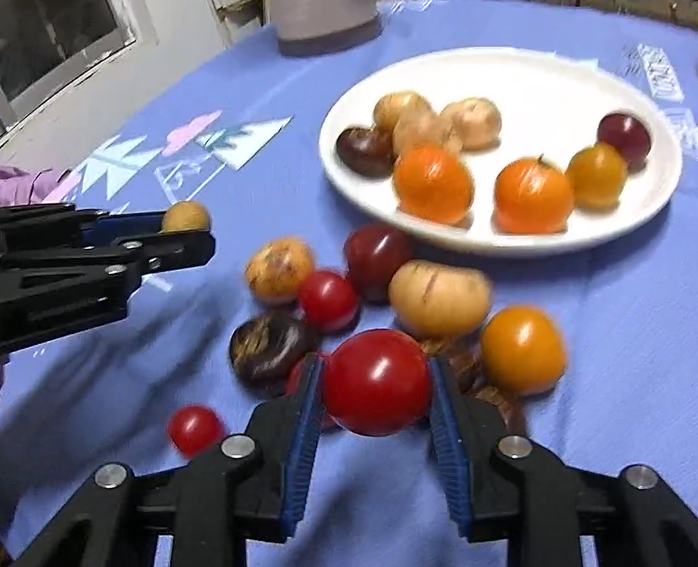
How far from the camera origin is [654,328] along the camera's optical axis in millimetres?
174

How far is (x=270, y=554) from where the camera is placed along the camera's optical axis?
0.496 feet

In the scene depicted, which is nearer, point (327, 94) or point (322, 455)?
point (322, 455)

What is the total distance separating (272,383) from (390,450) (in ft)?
0.20

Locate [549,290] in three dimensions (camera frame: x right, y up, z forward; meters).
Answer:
(0.106, -0.004, 0.207)

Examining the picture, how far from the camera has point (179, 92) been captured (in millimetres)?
533

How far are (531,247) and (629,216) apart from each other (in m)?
0.08

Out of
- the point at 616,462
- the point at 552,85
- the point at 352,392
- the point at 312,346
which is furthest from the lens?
the point at 552,85

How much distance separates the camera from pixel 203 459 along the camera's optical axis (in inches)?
2.87

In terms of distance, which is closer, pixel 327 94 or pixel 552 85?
pixel 552 85

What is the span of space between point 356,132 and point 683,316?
232 millimetres

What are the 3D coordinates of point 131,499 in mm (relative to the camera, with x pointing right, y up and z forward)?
(-40, -40, 63)

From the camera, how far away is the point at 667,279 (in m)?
0.19

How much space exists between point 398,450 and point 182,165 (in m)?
0.34

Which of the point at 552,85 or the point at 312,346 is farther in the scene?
the point at 552,85

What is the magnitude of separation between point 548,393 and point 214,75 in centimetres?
59.6

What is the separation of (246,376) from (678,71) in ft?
1.78

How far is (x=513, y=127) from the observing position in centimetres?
30.0

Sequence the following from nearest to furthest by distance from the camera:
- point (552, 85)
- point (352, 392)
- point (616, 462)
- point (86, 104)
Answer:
point (352, 392), point (616, 462), point (552, 85), point (86, 104)

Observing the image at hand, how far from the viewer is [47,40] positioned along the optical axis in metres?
0.99

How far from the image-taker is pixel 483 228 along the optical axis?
237mm

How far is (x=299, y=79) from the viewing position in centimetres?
47.0

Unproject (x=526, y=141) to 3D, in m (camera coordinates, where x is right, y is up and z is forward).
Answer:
(0.133, 0.106, 0.286)
